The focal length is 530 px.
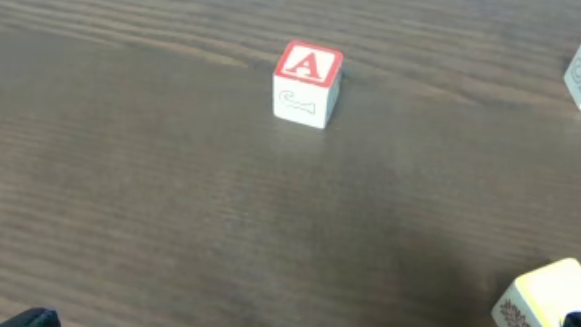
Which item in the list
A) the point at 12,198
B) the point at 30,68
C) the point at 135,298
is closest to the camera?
the point at 135,298

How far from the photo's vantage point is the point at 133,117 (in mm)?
291

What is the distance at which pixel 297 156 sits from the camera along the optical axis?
0.905 ft

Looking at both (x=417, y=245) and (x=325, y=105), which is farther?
(x=325, y=105)

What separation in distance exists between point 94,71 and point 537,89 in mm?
262

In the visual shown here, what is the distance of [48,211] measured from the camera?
0.830 feet

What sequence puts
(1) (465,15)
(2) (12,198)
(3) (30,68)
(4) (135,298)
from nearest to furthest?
(4) (135,298) < (2) (12,198) < (3) (30,68) < (1) (465,15)

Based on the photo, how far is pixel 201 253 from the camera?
0.789ft

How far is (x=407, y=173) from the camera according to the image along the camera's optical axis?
0.271 metres

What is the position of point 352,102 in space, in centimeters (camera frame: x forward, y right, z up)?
(30.2, 3.5, 3.5)

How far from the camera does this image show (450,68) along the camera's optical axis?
1.056 feet

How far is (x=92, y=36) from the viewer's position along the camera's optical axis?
33.3 cm

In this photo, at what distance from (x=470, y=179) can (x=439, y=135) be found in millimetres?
32

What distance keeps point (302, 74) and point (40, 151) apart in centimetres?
14.0

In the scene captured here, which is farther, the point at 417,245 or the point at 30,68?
the point at 30,68

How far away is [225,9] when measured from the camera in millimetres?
353

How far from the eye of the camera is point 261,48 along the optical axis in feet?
1.079

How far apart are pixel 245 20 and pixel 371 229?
0.171 metres

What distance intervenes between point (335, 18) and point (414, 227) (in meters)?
0.162

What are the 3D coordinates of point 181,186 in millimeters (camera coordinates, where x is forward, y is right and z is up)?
(263, -53, -11)

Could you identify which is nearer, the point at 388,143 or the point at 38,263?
the point at 38,263

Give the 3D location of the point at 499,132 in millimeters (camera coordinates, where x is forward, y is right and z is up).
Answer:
(290, 115, 17)

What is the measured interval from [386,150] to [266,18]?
0.129 meters
